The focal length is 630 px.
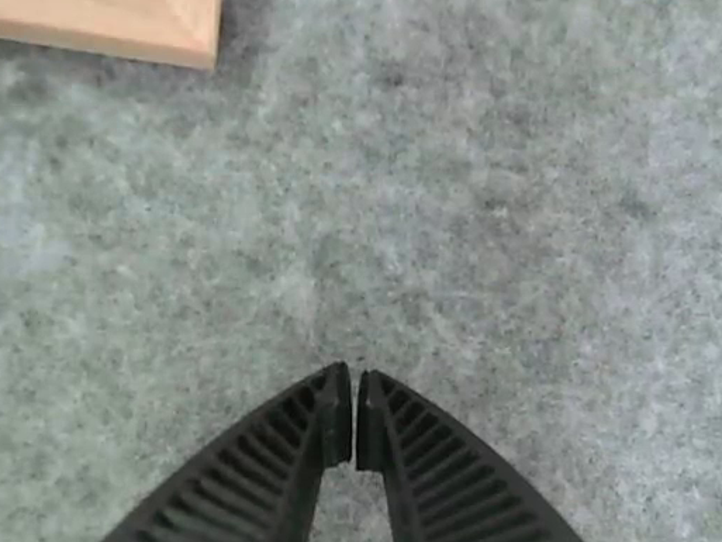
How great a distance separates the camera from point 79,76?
126 millimetres

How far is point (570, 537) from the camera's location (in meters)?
0.083

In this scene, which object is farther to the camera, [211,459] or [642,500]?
[642,500]

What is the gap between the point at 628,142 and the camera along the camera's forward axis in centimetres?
14.9

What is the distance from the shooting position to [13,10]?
11.6cm

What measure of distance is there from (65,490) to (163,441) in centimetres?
1.9

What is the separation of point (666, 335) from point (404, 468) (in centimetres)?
8.6

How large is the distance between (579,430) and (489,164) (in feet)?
0.214

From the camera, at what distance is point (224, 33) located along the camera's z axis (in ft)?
0.431

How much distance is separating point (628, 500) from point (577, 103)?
9.5cm

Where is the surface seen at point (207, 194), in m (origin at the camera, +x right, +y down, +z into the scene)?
(-0.031, -0.015, 0.130)

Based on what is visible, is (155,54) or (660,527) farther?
(660,527)

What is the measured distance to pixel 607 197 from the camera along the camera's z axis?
14.8cm

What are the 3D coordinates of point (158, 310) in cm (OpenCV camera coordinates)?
(-4.0, 0.8, 12.7)

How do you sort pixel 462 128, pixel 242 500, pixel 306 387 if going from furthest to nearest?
pixel 462 128
pixel 306 387
pixel 242 500

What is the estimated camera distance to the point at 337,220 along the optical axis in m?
0.135

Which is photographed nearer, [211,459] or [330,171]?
[211,459]

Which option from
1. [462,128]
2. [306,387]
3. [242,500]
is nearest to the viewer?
[242,500]

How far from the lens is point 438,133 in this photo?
0.459 ft

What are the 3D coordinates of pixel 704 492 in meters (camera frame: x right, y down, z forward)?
(0.085, 0.055, 0.151)

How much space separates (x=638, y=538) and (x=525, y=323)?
0.196 ft

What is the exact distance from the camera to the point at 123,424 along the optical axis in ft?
0.410

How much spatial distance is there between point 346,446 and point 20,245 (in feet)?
0.234
